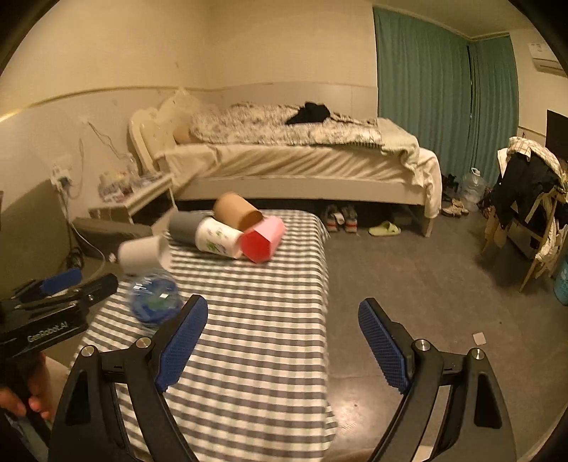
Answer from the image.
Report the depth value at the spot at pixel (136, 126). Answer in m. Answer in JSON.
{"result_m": 1.119}
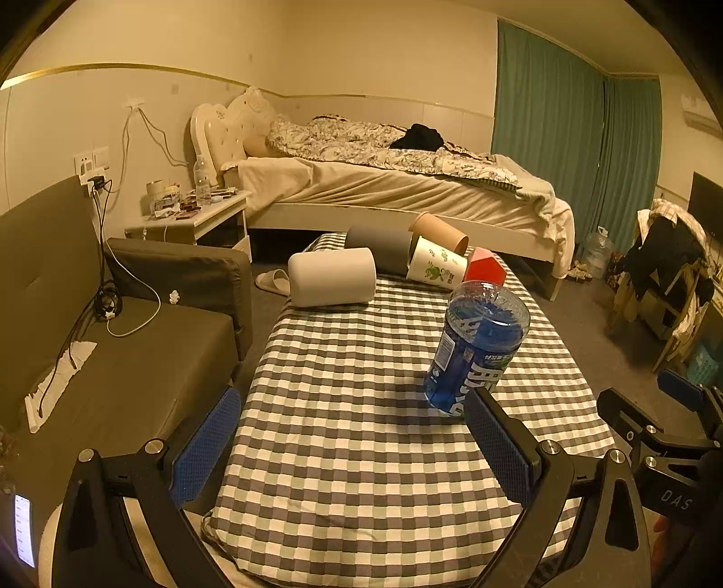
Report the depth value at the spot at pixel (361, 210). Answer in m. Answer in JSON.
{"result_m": 1.248}
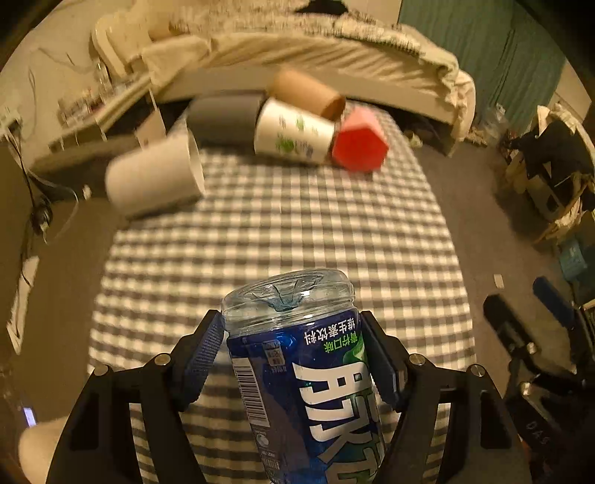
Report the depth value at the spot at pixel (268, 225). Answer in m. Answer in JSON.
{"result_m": 0.222}
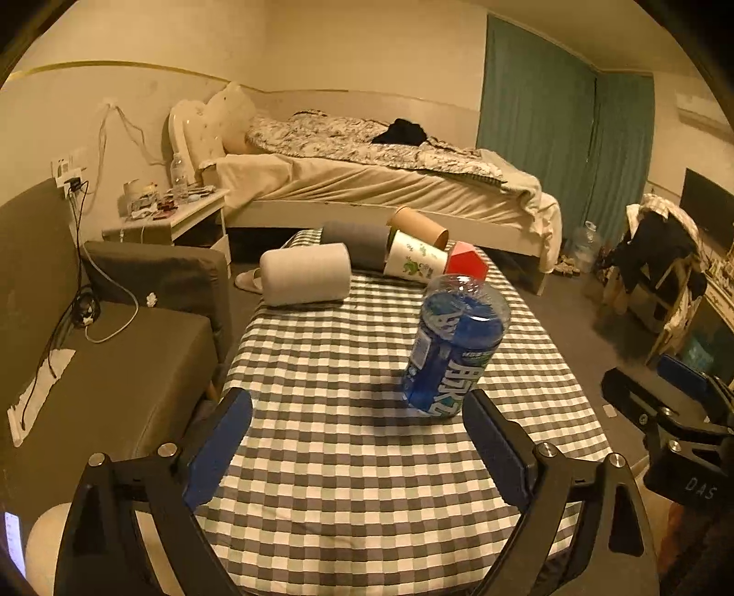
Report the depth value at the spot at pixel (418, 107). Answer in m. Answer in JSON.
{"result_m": 2.112}
